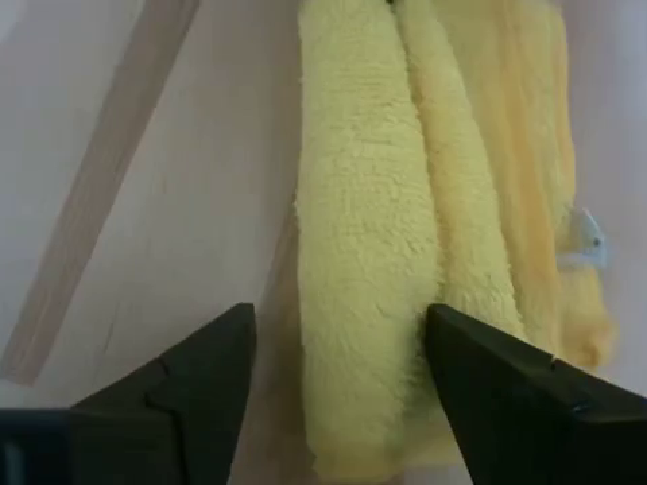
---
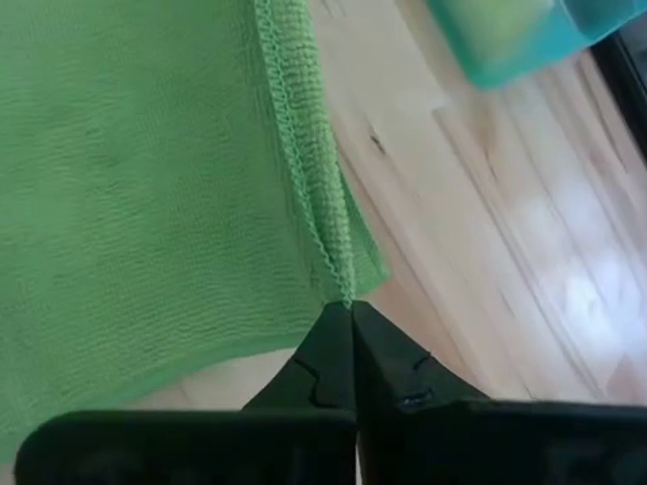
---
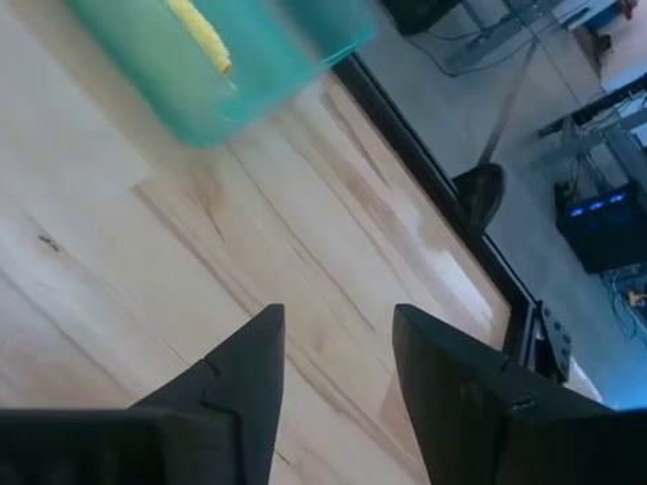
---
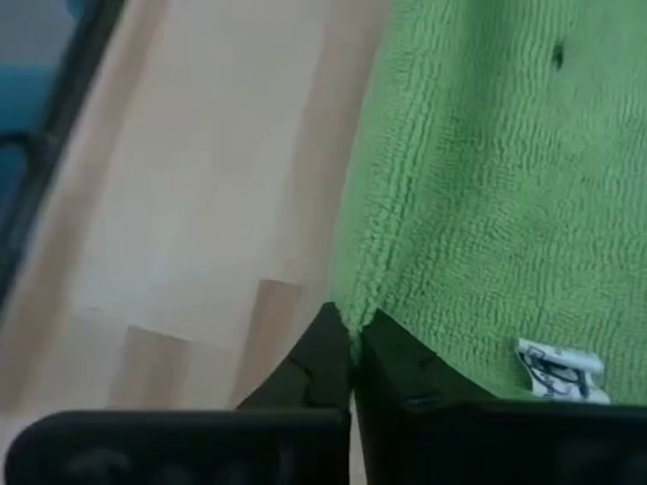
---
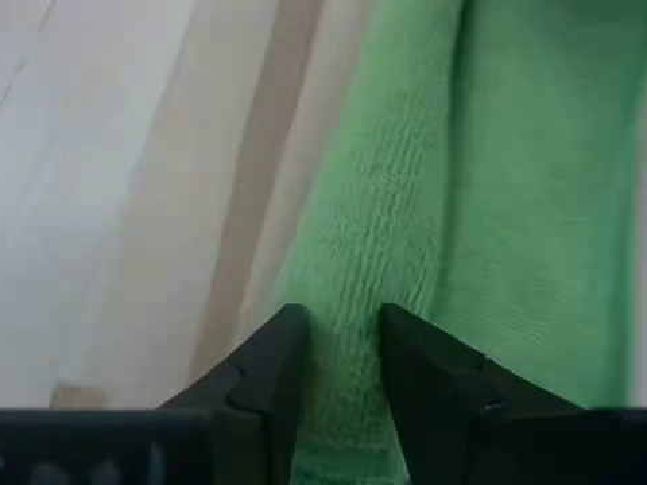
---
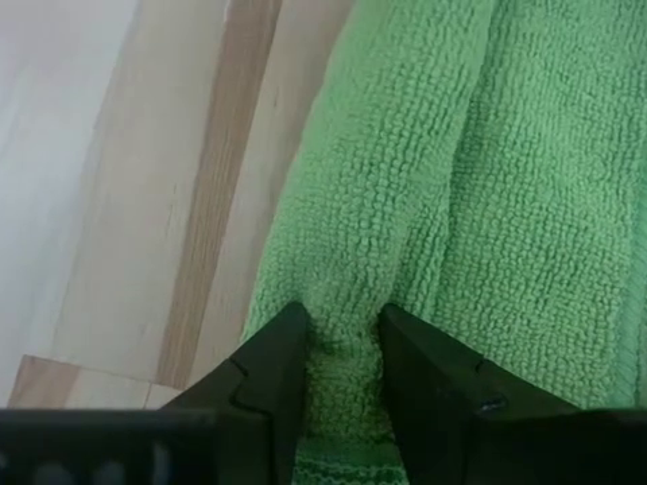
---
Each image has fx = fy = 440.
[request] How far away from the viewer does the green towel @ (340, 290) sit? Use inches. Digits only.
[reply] 4.4
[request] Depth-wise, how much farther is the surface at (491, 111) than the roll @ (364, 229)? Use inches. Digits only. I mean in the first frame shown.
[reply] 1.2
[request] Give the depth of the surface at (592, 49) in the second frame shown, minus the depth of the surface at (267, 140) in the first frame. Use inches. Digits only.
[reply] 11.4
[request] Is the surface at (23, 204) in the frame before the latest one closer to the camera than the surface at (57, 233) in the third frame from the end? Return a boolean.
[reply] true
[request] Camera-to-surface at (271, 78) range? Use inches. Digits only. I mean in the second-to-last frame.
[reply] 6.1
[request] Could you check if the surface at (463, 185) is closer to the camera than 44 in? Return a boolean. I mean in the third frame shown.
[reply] true
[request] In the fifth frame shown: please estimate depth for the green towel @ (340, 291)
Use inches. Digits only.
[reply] 4.2
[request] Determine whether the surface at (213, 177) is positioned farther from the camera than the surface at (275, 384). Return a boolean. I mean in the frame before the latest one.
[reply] true
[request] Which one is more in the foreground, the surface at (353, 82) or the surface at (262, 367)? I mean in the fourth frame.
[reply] surface at (262, 367)
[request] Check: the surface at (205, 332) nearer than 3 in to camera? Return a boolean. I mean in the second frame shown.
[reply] false
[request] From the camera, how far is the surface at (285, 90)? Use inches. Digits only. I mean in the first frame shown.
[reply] 5.1
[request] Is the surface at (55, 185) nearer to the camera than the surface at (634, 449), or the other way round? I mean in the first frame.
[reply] surface at (634, 449)
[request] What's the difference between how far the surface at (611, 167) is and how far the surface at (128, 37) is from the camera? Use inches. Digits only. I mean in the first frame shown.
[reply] 1.7
